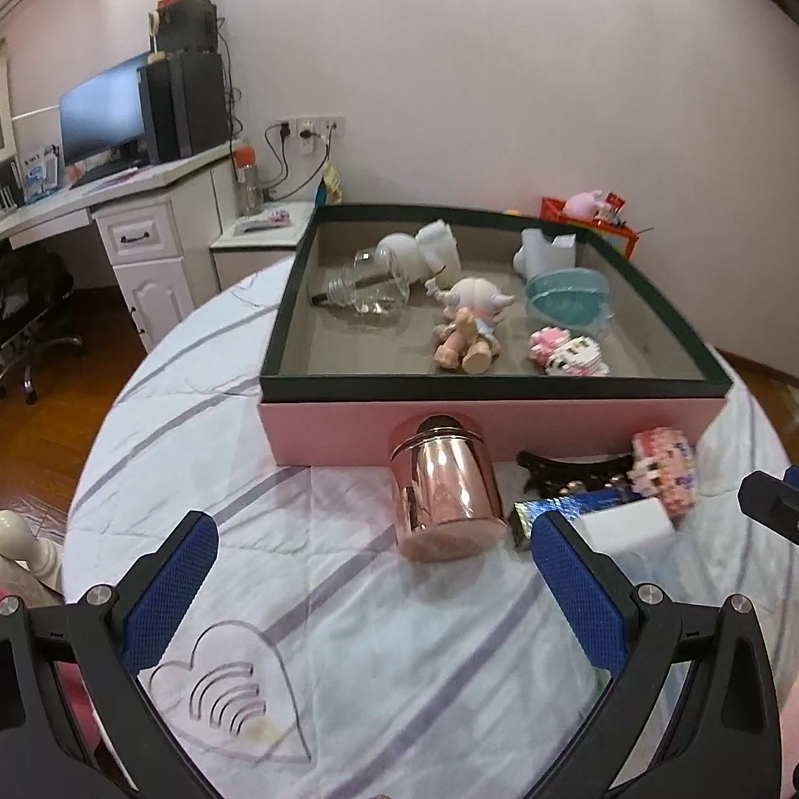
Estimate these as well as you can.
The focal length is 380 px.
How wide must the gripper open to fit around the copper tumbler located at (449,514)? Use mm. 40 millimetres
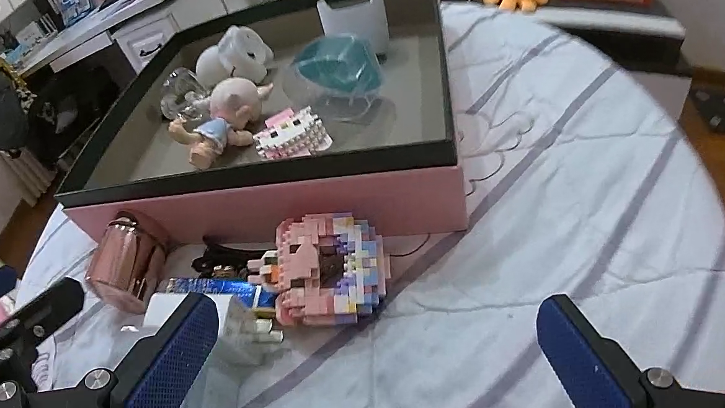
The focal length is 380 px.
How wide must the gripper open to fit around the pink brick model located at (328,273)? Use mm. 66 millimetres
